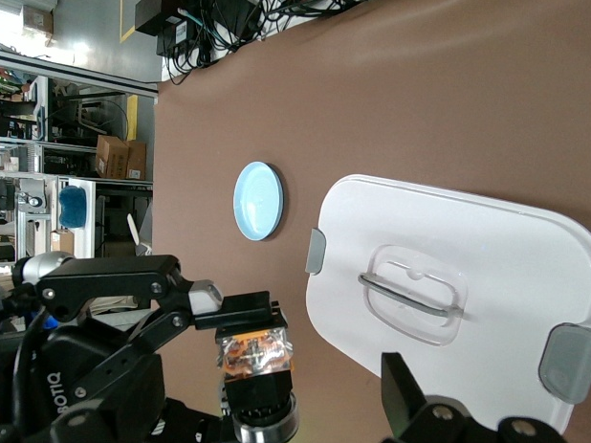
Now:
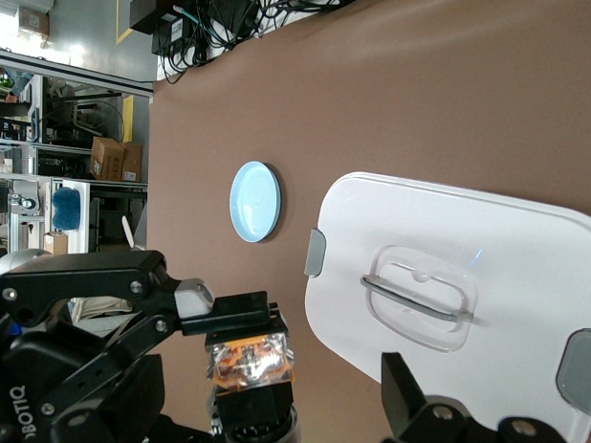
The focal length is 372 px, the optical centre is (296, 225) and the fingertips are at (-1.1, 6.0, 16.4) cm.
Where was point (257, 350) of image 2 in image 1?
[260, 343]
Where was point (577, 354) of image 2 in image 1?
[557, 347]
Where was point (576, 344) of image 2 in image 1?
[557, 338]
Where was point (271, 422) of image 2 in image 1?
[272, 405]
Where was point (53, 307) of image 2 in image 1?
[84, 305]
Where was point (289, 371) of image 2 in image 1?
[288, 361]
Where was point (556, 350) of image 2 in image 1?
[538, 343]
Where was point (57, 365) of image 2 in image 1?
[88, 355]
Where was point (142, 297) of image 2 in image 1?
[161, 296]
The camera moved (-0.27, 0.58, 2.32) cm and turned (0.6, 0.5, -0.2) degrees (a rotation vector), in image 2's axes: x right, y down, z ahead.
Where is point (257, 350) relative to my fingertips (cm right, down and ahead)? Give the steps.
Match in image 1: (260, 343)
Lens distortion: small
Without the rotation = (260, 343) rotated by (-0.6, -0.5, 0.2) degrees = (256, 347)
Shift in y = 347 - 350 = -3 px, too small to triangulate
Depth by eye: about 16.3 cm
Right of the camera = (x - centre x) * depth / focal length = (257 - 296) * 16.3 / 372 = -1.7 cm
Down from the camera = (y - centre y) * depth / focal length = (350 - 225) * 16.3 / 372 = 5.5 cm
Offset = (right, down, depth) - fingertips = (-1.7, 5.5, 16.3) - (-1.1, 6.0, 16.4) = (-0.6, -0.5, -0.1) cm
Between the fingers? yes
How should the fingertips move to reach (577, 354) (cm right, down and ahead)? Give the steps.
Match in image 1: (557, 347)
Lens distortion: small
Without the rotation = (557, 347) rotated by (-0.6, -0.5, 0.2) degrees = (553, 351)
Shift in x = 553 - 577 = -24 px
Pixels from centre = 553 - 296 = 257 px
Depth = (focal length * move right - pixels from centre * move ahead) / shift = (372 * (-0.27) - 257 * 2.32) / (-24) = (-100.44 - 596.24) / (-24) = -696.68 / (-24) = 29.0 cm
Right of the camera: about 22.2 cm
Down from the camera: about 10.2 cm
Offset = (right, down, depth) - fingertips = (22.2, 10.2, 29.0) - (-1.1, 6.0, 16.4) = (23.3, 4.2, 12.6) cm
Between the fingers? no
